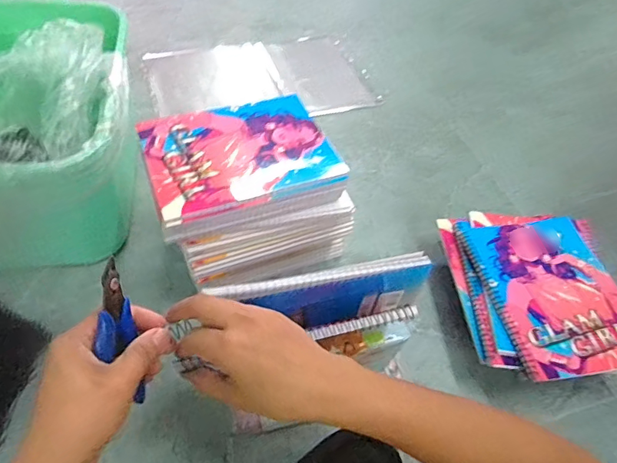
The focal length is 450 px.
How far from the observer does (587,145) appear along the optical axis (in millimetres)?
840

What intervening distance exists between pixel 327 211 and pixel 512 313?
0.772ft

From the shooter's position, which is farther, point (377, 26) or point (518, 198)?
point (377, 26)

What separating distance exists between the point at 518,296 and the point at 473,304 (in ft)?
0.165

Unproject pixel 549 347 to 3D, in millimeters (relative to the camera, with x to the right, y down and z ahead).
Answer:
(259, 125, 501)

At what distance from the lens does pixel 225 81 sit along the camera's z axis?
0.873 m

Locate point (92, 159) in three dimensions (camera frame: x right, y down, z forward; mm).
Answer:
(-213, -71, 438)

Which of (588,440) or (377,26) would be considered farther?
(377,26)

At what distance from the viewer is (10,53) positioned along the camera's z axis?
0.546 meters

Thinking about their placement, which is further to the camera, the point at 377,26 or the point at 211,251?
the point at 377,26

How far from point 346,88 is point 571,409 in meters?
0.625

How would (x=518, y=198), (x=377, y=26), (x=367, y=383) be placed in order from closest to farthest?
1. (x=367, y=383)
2. (x=518, y=198)
3. (x=377, y=26)

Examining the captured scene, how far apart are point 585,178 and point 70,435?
0.841 metres

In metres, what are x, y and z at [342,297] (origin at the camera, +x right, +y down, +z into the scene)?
(0.032, 0.062, 0.429)

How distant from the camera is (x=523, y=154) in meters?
0.803

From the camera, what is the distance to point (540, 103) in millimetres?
878

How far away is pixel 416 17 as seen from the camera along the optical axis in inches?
42.08

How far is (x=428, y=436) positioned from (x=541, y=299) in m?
0.296

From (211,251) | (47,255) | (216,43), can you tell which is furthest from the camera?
(216,43)

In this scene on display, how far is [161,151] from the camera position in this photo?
486 mm

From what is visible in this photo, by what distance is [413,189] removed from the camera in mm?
724

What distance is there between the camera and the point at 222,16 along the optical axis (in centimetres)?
102.5

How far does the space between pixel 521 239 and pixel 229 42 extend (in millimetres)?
715
